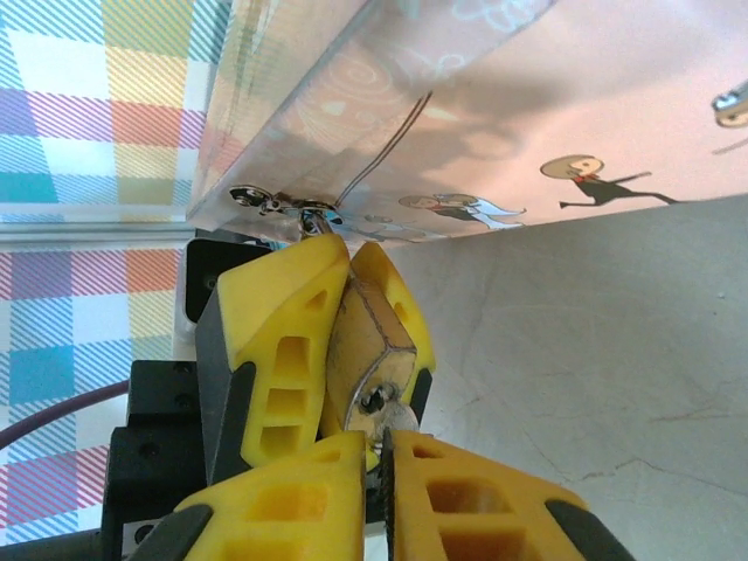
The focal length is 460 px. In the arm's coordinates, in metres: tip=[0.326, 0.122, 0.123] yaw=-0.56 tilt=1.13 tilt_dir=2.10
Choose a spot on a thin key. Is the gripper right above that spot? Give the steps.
Thin key: pixel (395, 417)
Going straight down, the gripper lands at: (687, 383)
Offset right in the image ≈ -0.012 m
Offset up in the image ≈ 0.003 m
Image right, in the arm's axes = (cos(yaw), sin(yaw)) = (cos(-0.56), sin(-0.56)) = (0.847, -0.531)
Image up, in the arm's axes = (-sin(yaw), cos(yaw)) = (0.531, 0.847)
Move = offset right × image right + offset up × image up = -0.012 × (0.847, -0.531) + 0.003 × (0.531, 0.847) = (-0.009, 0.009) m
New position = tip + move = (0.326, 0.122) + (-0.009, 0.009) = (0.317, 0.131) m
Distance to move = √((-0.009)² + 0.009²) = 0.013 m
Lined up (within 0.02 m)? 0.013 < 0.02, so yes
